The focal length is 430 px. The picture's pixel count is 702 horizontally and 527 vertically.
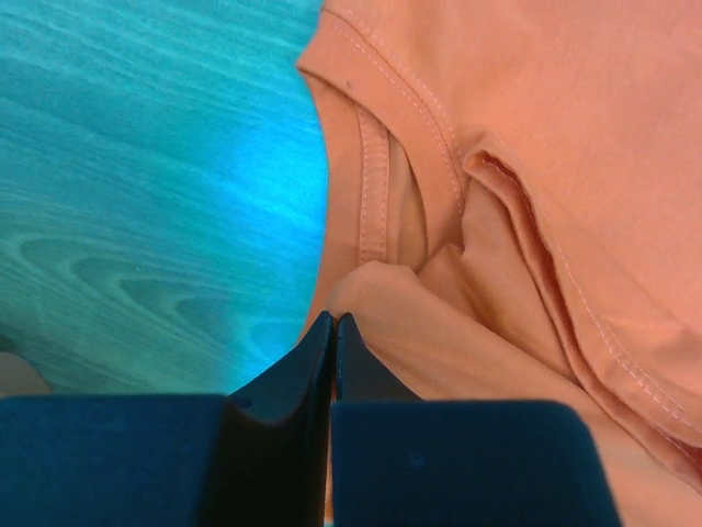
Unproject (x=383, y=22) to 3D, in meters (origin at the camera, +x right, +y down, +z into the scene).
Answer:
(0.012, -0.099, 0.171)

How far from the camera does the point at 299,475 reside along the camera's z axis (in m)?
0.06

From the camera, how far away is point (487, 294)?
17.0cm

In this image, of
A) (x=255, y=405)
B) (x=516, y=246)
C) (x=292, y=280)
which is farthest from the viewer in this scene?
(x=292, y=280)

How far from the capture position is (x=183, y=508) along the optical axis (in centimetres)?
2.9

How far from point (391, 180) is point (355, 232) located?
0.03m

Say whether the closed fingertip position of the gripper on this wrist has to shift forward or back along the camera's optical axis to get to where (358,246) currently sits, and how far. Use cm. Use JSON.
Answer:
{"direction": "forward", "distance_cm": 3.3}

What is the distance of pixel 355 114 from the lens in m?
0.18

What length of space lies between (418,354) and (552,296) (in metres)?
0.06

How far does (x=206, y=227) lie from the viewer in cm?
18.8

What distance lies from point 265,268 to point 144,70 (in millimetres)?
99

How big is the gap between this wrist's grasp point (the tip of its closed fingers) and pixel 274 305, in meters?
0.05

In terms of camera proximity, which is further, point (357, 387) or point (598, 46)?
point (598, 46)

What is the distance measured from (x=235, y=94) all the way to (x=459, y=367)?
0.485ft

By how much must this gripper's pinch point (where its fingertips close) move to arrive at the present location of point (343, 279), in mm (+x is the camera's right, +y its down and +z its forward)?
(2, -14, 26)

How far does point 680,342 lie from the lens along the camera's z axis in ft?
0.58

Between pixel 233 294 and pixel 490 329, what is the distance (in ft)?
0.37

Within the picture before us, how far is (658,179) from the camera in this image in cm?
17.5

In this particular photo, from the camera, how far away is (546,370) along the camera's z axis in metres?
0.17

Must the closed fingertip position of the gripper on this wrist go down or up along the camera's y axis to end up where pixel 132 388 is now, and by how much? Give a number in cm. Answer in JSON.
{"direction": "down", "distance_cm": 3.7}

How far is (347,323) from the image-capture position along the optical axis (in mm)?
132

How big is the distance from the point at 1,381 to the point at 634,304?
267 mm

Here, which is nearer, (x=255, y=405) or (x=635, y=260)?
(x=255, y=405)

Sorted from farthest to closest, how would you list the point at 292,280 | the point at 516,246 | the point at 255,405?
1. the point at 292,280
2. the point at 516,246
3. the point at 255,405

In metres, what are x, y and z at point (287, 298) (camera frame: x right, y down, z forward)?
(-0.029, 0.013, 0.189)

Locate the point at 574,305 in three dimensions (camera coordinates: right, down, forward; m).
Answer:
(0.086, 0.014, 0.167)

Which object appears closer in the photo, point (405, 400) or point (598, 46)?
point (405, 400)
